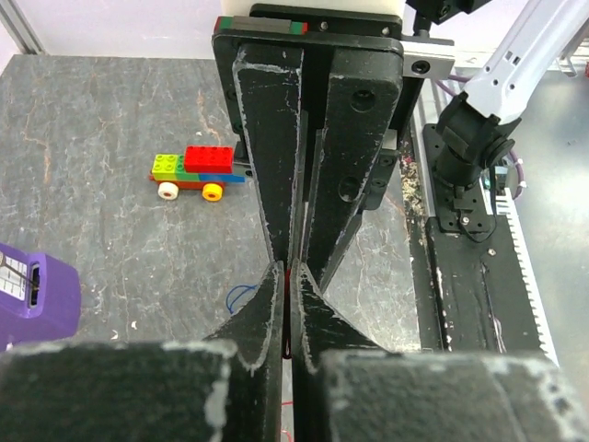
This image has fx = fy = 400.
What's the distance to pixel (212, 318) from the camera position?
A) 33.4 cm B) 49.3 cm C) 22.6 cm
B
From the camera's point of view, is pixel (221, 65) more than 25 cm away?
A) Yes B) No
B
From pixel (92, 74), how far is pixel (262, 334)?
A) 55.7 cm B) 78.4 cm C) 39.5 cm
B
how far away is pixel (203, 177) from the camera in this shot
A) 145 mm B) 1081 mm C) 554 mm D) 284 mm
C
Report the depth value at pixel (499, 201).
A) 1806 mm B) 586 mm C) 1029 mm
B
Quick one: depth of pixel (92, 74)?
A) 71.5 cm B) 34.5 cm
A
